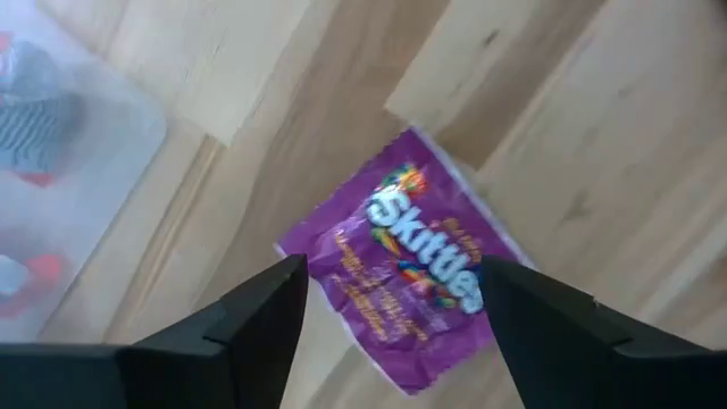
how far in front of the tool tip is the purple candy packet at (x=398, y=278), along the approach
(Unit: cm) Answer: Around 3 centimetres to go.
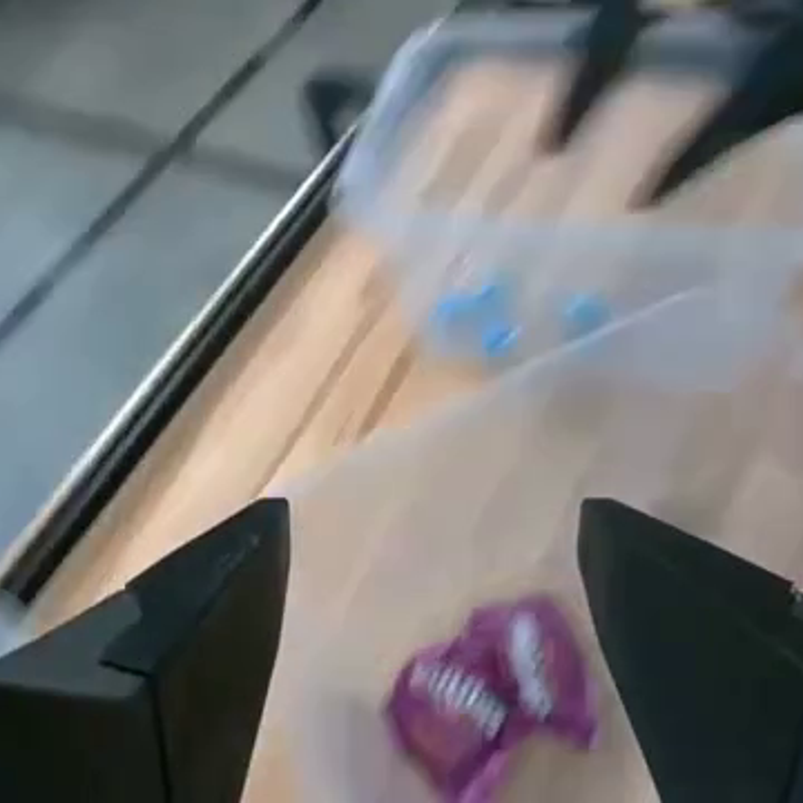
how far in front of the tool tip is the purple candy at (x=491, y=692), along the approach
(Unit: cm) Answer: Around 20 centimetres to go.
